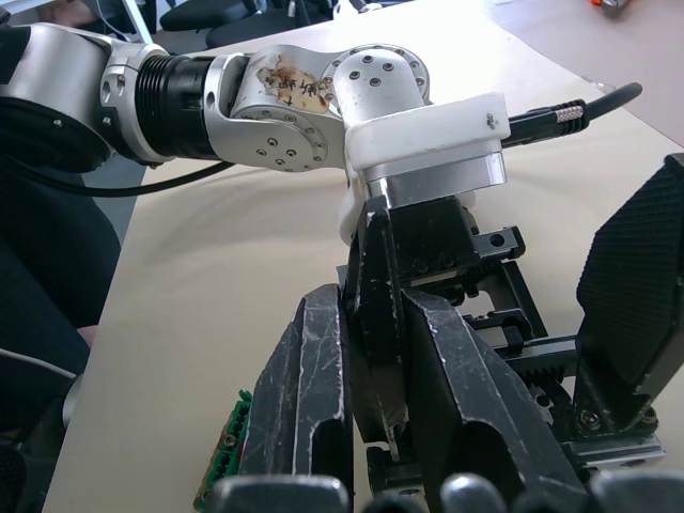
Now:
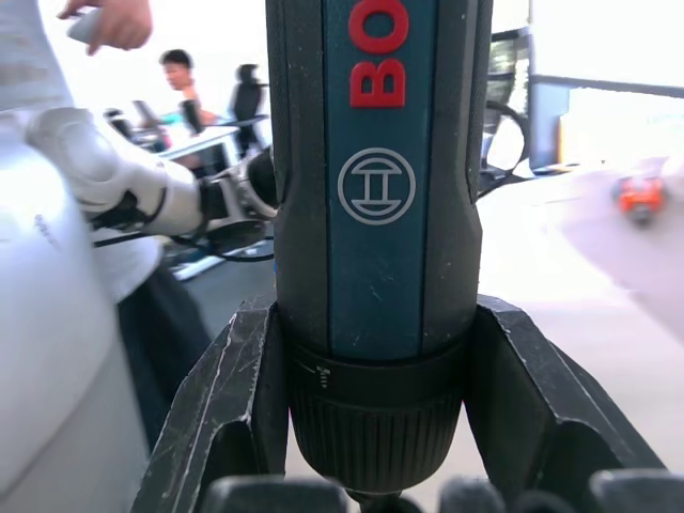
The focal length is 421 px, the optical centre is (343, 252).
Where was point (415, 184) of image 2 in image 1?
moved
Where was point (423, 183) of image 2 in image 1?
moved
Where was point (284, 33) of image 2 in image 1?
moved
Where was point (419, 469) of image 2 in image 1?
on the gripper
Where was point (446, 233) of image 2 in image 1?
moved
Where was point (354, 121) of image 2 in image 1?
moved
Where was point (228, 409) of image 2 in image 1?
on the gripper
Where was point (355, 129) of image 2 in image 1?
moved
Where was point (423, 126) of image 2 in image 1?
moved
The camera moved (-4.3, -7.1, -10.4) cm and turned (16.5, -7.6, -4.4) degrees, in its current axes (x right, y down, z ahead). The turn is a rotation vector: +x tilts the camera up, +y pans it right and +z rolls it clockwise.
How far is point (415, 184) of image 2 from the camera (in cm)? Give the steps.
In image 1: it moved, so can't triangulate
Depth by eye ≈ 6.5 cm
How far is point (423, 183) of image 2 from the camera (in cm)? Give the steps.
In image 1: it moved, so can't triangulate
Depth by eye ≈ 6.5 cm
